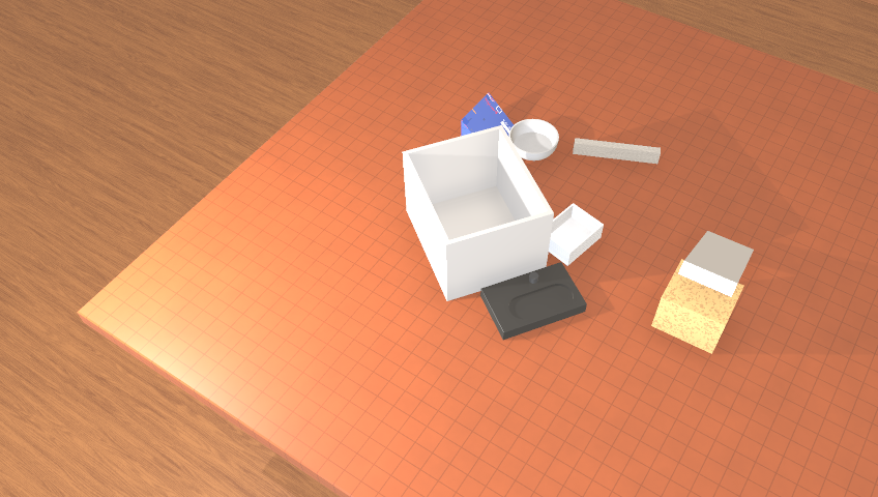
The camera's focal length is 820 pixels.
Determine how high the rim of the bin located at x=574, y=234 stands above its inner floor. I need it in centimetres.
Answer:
2.8
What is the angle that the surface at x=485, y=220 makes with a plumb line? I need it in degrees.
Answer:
90
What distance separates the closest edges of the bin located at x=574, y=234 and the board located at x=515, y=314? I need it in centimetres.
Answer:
1.3
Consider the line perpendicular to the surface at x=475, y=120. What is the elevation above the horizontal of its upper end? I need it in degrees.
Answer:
49
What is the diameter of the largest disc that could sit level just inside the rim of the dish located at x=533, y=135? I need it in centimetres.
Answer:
7.4
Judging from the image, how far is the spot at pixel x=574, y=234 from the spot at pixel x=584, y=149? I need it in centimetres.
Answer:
16.7
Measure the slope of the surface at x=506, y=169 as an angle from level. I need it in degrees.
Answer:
90
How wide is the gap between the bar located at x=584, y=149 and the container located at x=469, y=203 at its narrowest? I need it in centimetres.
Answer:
13.8
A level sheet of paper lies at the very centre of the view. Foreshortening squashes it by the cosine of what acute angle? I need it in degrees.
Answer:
38
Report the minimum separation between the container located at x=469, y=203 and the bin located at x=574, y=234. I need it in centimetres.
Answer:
1.0
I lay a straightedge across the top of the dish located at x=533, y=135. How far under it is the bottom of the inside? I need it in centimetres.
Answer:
2.2
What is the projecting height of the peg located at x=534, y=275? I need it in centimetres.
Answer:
1.0
